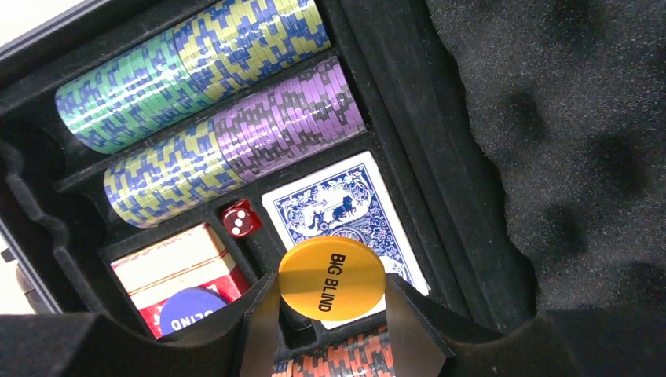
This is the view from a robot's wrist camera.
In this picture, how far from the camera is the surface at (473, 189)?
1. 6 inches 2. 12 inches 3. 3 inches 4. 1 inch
1
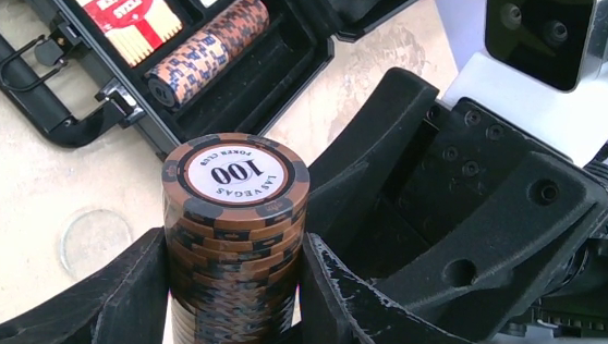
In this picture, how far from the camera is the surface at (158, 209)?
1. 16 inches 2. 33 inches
1
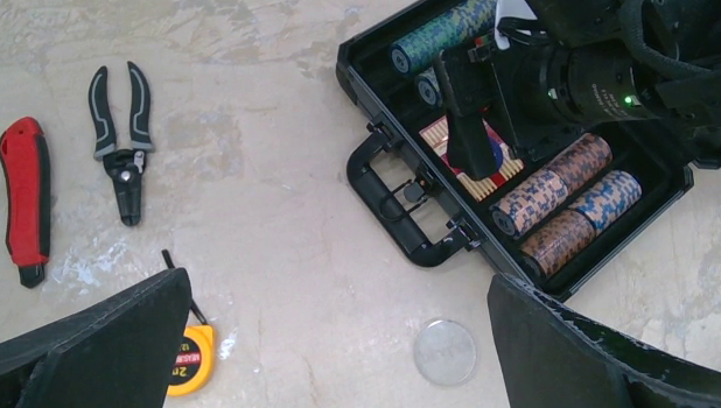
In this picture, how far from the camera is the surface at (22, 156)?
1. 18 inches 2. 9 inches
1
